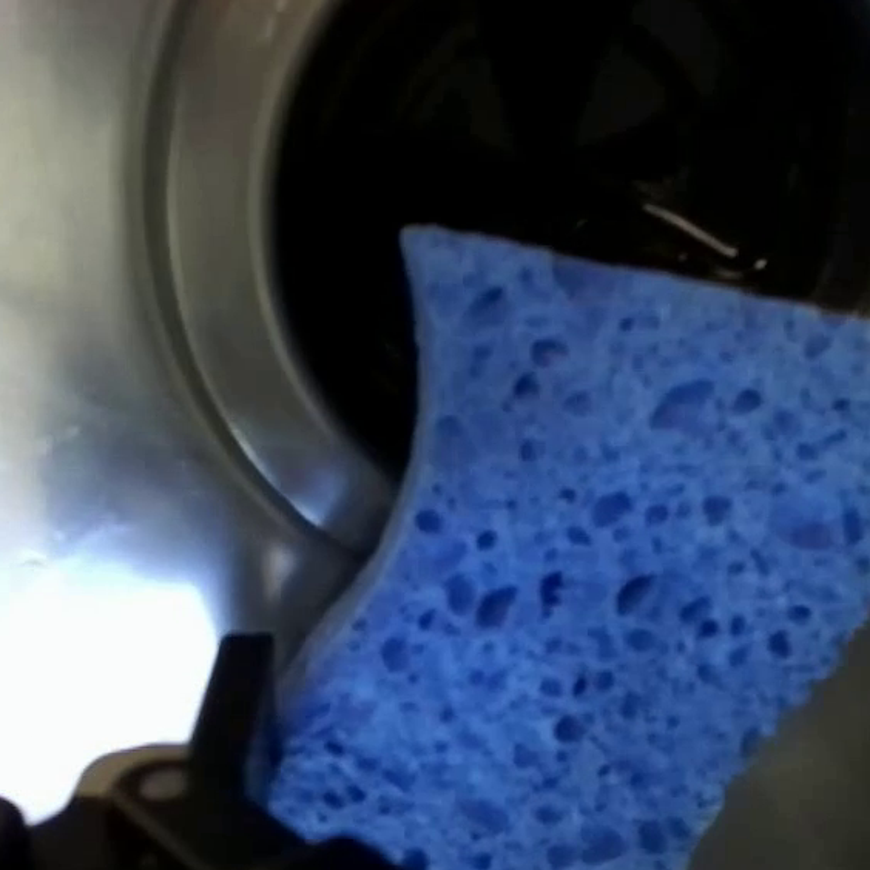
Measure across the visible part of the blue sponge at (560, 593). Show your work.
Actual size: about 6.3 cm
Opposite edges: (381, 546), (833, 665)
Apparent size = sqrt((833 - 381)^2 + (665 - 546)^2) = 467 px
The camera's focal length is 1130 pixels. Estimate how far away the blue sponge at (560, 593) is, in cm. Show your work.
Depth = focal length * actual size / apparent size = 1130 * 6.3 / 467 = 15.2 cm
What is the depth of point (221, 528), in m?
0.162
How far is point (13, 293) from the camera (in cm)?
14.5
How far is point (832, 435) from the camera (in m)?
0.146
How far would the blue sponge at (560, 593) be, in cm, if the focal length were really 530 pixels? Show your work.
Depth = focal length * actual size / apparent size = 530 * 6.3 / 467 = 7.1 cm
